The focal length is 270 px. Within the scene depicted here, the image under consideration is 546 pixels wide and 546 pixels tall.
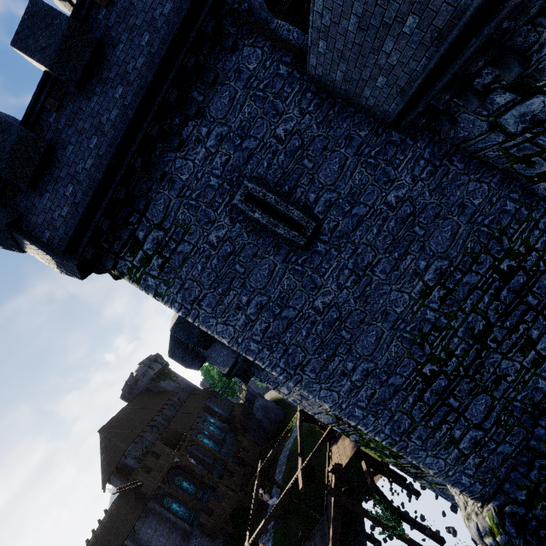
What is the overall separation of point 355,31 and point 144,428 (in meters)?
50.9

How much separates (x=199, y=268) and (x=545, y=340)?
9.82 metres

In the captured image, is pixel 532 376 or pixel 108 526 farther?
pixel 108 526

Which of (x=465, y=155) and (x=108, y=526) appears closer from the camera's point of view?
(x=465, y=155)

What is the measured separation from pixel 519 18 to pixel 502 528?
11.5 metres

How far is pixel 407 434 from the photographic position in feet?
26.1

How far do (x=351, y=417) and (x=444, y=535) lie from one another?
1582cm

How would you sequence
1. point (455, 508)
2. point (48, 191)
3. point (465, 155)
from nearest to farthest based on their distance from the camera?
point (465, 155) → point (48, 191) → point (455, 508)

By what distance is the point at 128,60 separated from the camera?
7.23 metres

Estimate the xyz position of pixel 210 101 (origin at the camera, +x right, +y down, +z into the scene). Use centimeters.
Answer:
(-175, -480, 762)

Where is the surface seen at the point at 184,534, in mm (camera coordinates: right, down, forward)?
(-9496, 28121, 29359)

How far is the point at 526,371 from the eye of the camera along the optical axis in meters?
7.54

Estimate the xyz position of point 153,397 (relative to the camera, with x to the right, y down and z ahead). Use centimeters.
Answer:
(-2177, 2271, 4994)

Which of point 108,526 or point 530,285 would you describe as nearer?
point 530,285

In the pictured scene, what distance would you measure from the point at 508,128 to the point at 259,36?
6499 millimetres

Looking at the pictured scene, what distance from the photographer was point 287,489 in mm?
15773

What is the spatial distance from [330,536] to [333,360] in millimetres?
17161

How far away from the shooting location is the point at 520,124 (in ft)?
18.3

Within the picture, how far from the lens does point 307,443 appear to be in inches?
1321

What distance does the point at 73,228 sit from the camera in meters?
7.66

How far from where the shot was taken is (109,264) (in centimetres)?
805

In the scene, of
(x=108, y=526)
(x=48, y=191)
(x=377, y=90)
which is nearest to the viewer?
(x=377, y=90)

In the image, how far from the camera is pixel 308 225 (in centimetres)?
745
